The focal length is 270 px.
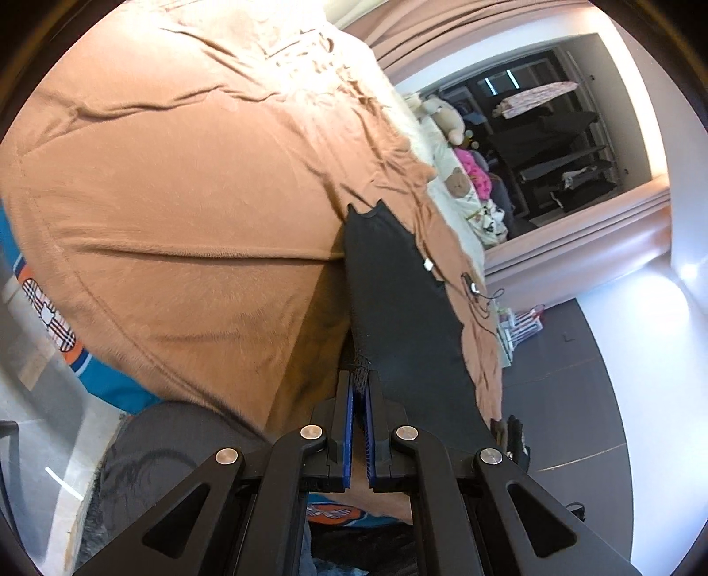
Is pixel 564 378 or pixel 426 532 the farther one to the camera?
pixel 564 378

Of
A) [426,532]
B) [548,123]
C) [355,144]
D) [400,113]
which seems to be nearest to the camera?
[426,532]

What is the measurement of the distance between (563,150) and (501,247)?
1.019 m

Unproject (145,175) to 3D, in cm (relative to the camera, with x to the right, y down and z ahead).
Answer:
(-17.4, -10.8, 15.6)

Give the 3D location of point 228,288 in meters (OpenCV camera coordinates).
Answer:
(-0.103, -0.014, 0.205)

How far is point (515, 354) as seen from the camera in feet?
6.078

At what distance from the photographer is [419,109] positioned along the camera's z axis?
128.9 cm

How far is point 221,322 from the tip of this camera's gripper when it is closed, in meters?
0.120

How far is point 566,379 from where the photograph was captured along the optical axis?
142.5cm

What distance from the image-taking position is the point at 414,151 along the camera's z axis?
93.2cm

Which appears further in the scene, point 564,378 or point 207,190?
point 564,378

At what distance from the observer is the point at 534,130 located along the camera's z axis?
53.00 inches

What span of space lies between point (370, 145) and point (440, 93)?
1.940 metres

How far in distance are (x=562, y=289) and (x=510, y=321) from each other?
610mm

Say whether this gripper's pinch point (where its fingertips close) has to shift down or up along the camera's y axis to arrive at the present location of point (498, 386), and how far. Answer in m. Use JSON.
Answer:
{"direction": "down", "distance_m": 0.277}

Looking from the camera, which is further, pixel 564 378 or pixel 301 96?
pixel 564 378

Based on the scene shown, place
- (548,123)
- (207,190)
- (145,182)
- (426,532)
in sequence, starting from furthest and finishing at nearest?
1. (548,123)
2. (207,190)
3. (145,182)
4. (426,532)

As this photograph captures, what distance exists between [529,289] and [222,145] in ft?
6.988

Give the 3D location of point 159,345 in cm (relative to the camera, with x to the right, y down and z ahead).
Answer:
(-12.7, 2.6, 14.2)

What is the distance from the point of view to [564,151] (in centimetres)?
136.2

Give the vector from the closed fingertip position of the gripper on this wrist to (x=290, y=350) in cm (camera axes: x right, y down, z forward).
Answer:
(-5.8, 0.5, 10.6)

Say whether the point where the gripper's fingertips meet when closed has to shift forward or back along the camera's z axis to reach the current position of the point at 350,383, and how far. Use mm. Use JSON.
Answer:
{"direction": "back", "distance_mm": 22}

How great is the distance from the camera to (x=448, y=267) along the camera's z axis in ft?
2.656

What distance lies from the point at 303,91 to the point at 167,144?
0.450m

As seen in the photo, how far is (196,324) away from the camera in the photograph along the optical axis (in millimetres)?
171

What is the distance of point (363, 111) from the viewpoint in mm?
729

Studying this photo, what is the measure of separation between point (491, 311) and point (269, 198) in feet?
3.826
